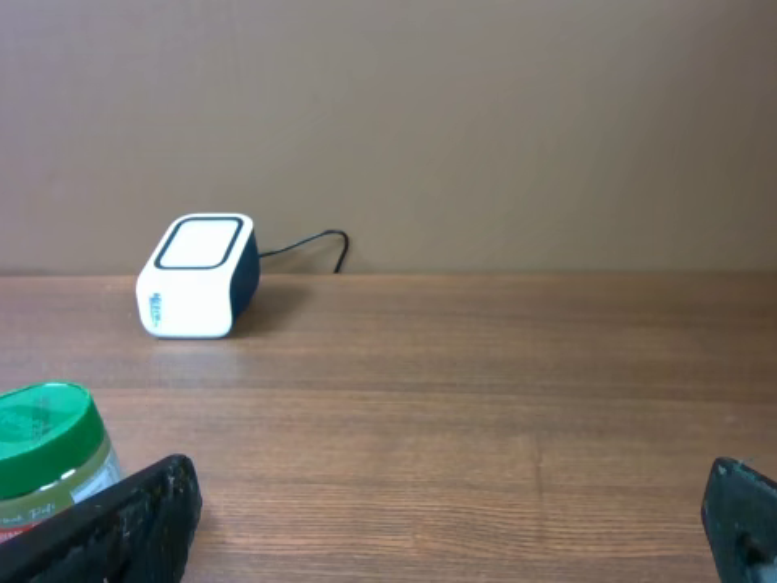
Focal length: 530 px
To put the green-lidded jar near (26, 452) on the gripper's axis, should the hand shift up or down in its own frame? down
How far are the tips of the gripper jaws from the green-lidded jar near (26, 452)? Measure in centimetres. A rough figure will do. around 26 cm
